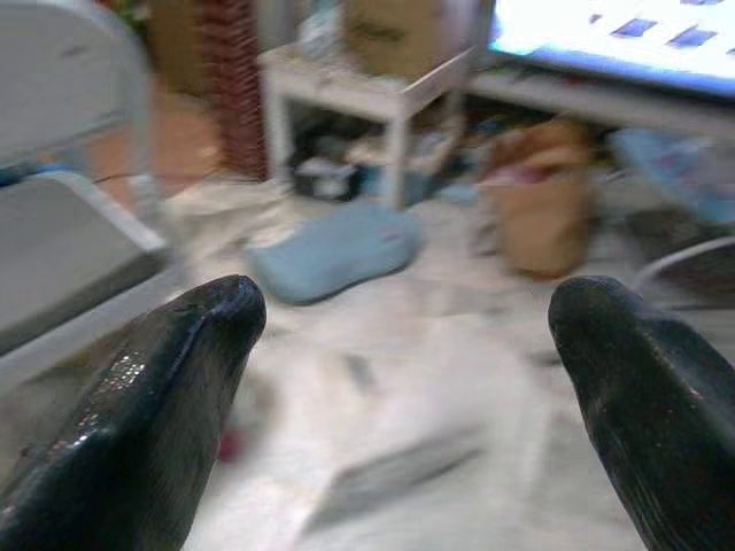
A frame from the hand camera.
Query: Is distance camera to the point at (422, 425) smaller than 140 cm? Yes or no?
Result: yes
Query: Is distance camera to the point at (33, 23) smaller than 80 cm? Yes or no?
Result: yes
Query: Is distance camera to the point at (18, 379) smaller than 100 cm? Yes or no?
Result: yes
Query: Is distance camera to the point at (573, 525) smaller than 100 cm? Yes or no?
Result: yes
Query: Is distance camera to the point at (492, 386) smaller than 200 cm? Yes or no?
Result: yes
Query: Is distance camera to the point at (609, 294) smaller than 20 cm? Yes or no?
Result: yes
